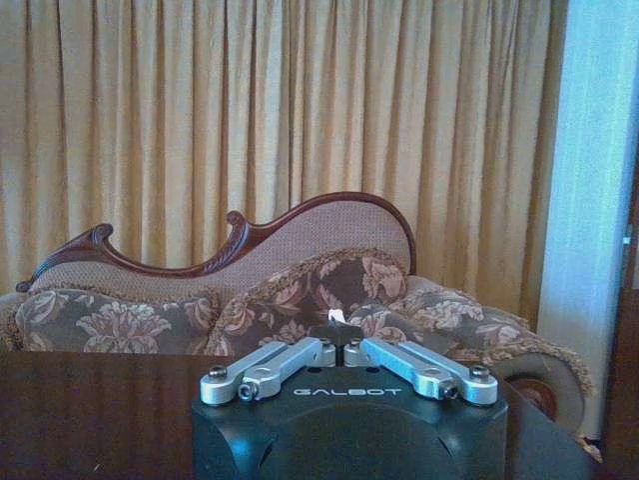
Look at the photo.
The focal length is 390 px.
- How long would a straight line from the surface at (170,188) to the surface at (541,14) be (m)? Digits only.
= 2.36
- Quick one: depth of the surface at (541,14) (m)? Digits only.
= 2.26
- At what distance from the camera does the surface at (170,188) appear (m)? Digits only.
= 2.16
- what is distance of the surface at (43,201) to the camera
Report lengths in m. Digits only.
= 2.13
